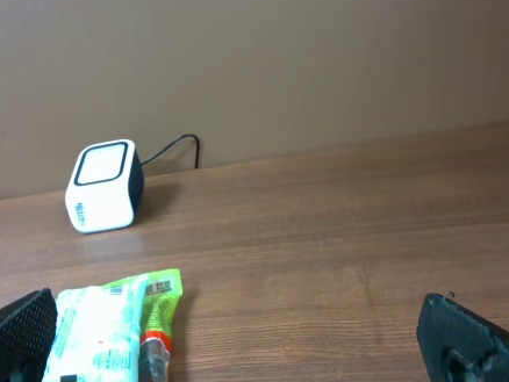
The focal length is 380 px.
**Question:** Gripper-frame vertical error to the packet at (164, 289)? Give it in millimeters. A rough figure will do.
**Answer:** 172 mm down

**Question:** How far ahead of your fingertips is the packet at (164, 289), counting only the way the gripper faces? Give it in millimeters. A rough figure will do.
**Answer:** Approximately 198 mm

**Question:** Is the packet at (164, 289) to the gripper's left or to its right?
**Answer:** Left

